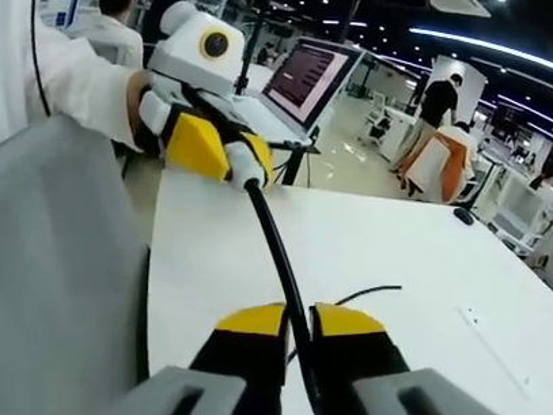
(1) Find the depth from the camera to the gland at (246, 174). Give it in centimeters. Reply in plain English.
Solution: In camera coordinates, the gland at (246, 174) has a depth of 14.6 cm.
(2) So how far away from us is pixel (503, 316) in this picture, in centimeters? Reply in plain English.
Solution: The depth of pixel (503, 316) is 48.5 cm.
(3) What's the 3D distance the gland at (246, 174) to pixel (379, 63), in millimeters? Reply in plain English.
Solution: In the real scene, the gland at (246, 174) and pixel (379, 63) are separated by 5554 mm, point to point.
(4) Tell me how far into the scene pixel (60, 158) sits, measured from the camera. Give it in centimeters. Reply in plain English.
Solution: The z-distance from the camera to pixel (60, 158) is 23.4 cm.
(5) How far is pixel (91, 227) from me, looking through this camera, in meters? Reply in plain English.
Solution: In camera coordinates, pixel (91, 227) has a depth of 0.286 m.
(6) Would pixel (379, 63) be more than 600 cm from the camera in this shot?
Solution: No.
